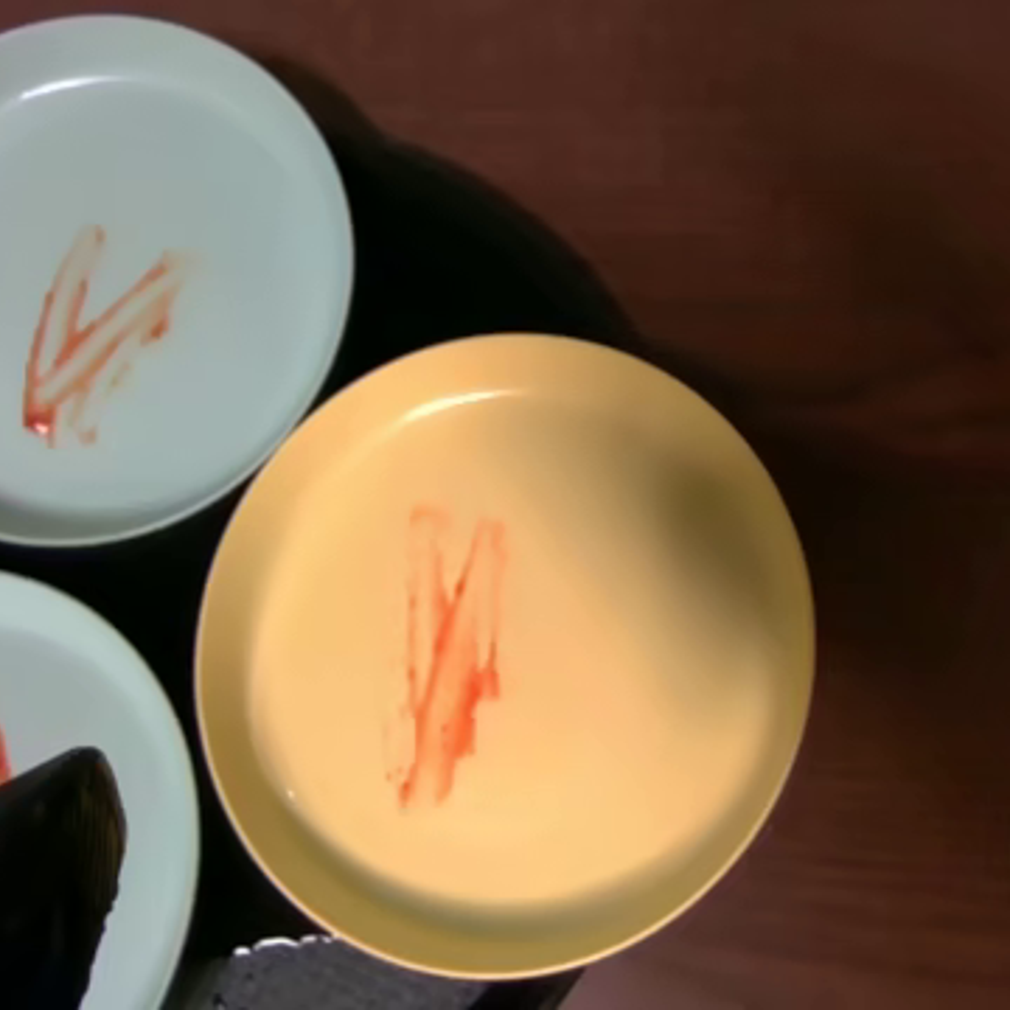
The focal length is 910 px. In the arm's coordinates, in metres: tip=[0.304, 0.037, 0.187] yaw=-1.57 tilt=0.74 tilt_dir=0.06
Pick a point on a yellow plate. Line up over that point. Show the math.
Yellow plate: pixel (506, 652)
Spot straight below the gripper: (593, 806)
Gap right in the picture ≈ -0.026 m
Gap up in the picture ≈ 0.044 m
Picture right, in the arm's axes = (cos(yaw), sin(yaw)) = (cos(-1.57), sin(-1.57)) = (0.001, -1.000)
Picture up, in the arm's axes = (-sin(yaw), cos(yaw)) = (1.000, 0.001)
Move = gap right · picture right + gap up · picture up = -0.026 · (0.001, -1.000) + 0.044 · (1.000, 0.001) = (0.044, 0.026) m
New position = tip + move = (0.304, 0.037) + (0.044, 0.026) = (0.348, 0.063) m
Length of the move = √(0.044² + 0.026²) = 0.051 m
Lined up before moving (within 0.02 m)? 0.051 ≥ 0.02, so no
